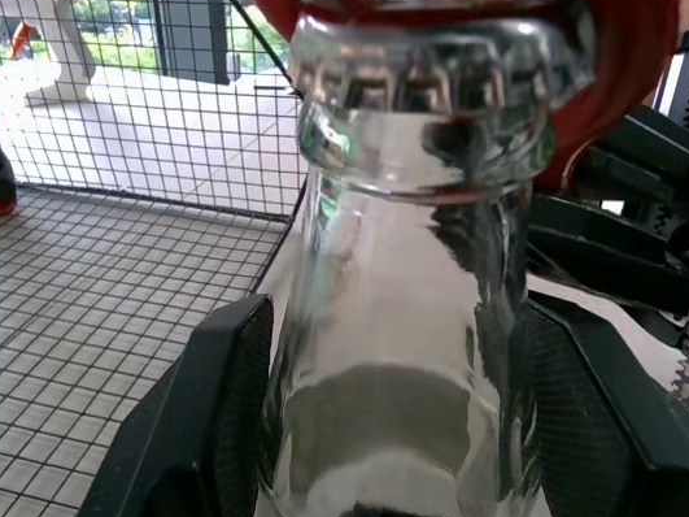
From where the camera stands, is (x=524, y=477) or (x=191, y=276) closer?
(x=524, y=477)

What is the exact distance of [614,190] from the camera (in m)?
0.104

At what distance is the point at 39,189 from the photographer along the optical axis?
381mm

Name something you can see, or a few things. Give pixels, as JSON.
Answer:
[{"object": "metal crown cap", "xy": [439, 57]}]

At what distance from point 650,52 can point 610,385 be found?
41mm

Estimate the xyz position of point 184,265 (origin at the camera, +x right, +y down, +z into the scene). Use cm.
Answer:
(-9.7, 0.5, 31.0)

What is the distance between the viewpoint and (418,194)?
0.066 m

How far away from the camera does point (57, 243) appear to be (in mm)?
324

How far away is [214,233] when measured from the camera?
34.0cm

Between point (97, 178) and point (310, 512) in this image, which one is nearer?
point (310, 512)

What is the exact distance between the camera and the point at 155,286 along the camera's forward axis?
29.1 cm

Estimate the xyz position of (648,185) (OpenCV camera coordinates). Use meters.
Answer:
(0.062, -0.015, 0.104)

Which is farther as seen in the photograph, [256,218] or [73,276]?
[256,218]

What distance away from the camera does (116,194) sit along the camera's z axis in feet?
1.229

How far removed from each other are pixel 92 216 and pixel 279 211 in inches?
5.07

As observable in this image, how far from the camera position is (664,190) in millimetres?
106

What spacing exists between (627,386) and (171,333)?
0.232 metres

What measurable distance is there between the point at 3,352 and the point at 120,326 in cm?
5.3
